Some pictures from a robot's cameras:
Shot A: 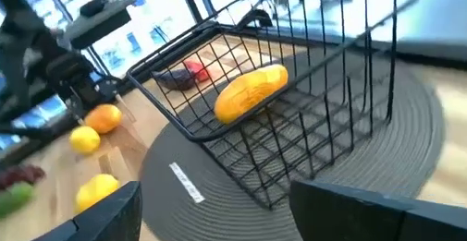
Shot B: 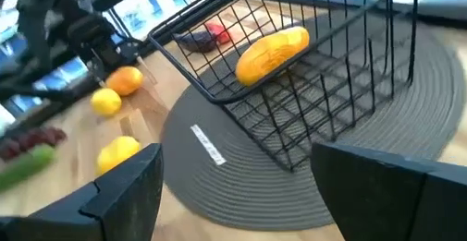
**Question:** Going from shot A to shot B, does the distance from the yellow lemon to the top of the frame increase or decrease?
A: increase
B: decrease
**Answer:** B

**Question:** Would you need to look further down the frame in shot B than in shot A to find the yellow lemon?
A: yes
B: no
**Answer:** B

